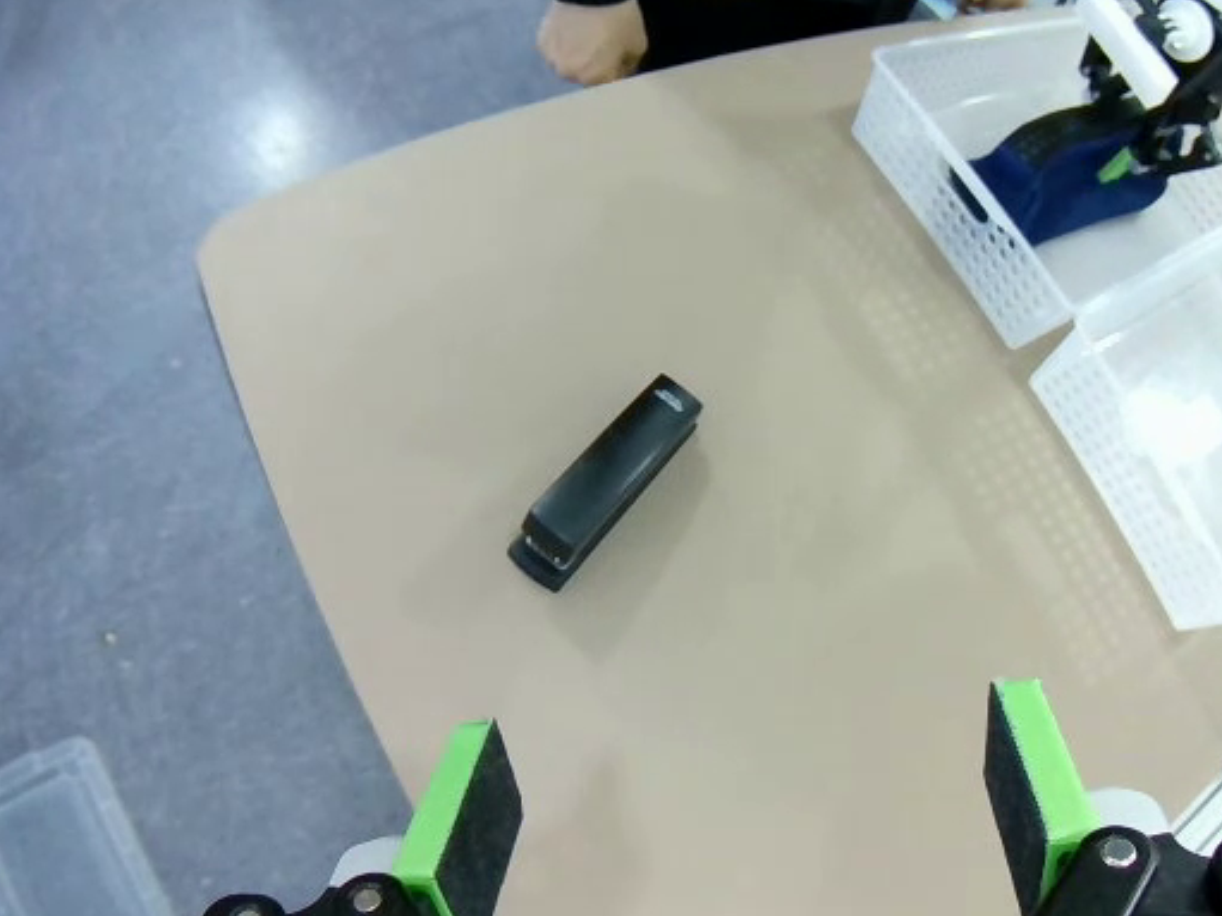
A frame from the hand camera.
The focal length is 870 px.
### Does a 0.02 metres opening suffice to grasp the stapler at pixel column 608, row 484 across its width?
No

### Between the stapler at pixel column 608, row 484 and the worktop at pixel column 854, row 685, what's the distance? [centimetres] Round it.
About 17 centimetres

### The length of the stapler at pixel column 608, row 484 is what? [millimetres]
About 120 millimetres

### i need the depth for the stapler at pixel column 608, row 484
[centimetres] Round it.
About 39 centimetres

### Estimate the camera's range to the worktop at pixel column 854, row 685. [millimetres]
About 439 millimetres

